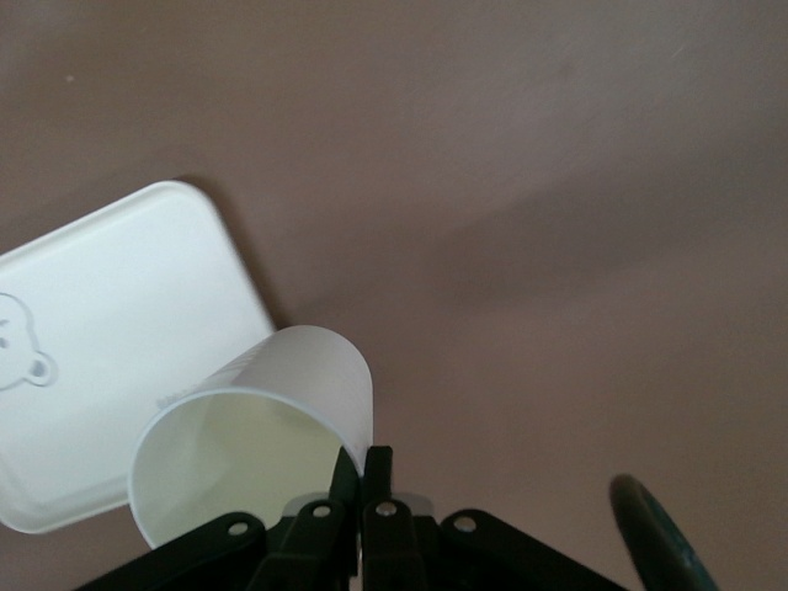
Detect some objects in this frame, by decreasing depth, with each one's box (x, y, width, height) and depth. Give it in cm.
1. white plastic tray: [0, 181, 273, 352]; 36.3 cm
2. dark green curved object: [609, 474, 109, 117]; 10.4 cm

